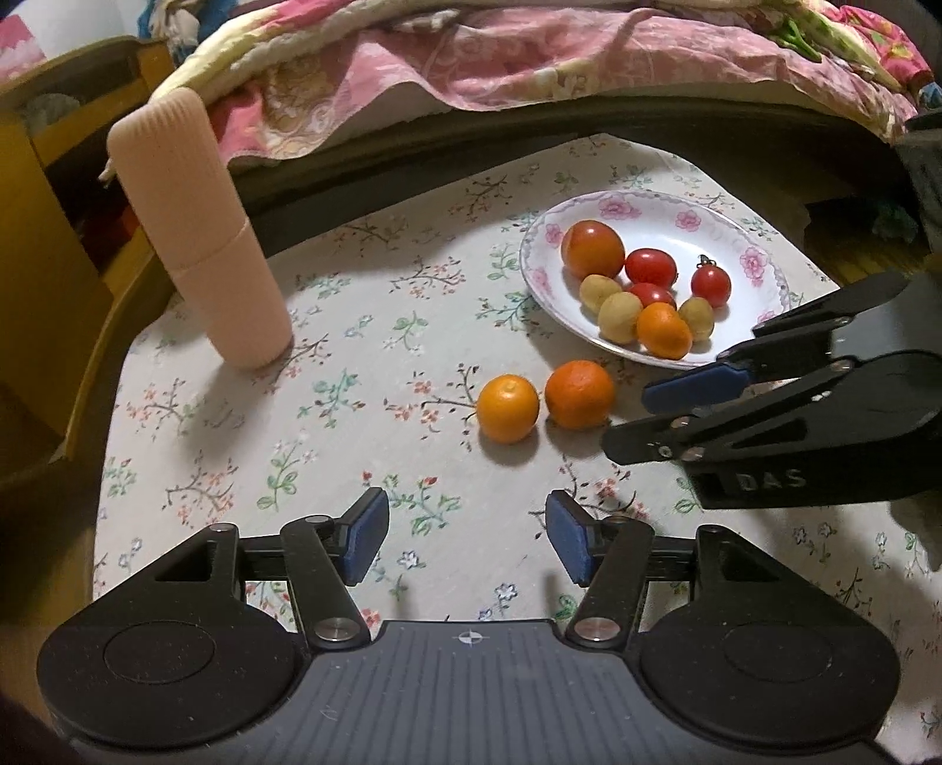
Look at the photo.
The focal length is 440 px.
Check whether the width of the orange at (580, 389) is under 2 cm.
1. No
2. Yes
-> 1
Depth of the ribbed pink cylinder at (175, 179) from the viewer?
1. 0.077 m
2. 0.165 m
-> 2
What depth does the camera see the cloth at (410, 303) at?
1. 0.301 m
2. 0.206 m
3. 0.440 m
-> 1
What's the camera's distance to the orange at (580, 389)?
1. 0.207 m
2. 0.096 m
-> 1
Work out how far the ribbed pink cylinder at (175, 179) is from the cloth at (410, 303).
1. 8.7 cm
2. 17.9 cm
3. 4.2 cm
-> 2
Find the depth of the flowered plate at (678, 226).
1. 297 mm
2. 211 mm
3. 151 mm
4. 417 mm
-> 1
